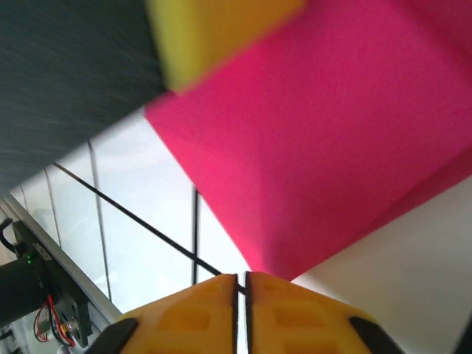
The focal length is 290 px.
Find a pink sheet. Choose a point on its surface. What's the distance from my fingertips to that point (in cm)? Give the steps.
Where the fingertips would meet: at (242, 287), depth ≈ 9.3 cm
Pink sheet: at (335, 127), depth ≈ 8.0 cm
Forward = object depth − fingertip depth = 8.0 − 9.3 = -1.3 cm
Right of the fingertips ≈ 2.5 cm
Down from the fingertips ≈ -4.9 cm
Total distance = √(forward² + right² + down²) = √((-1.3)² + 2.5² + (-4.9)²) = 5.7 cm
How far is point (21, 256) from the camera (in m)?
0.369
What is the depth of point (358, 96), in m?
0.074
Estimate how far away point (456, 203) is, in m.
0.067
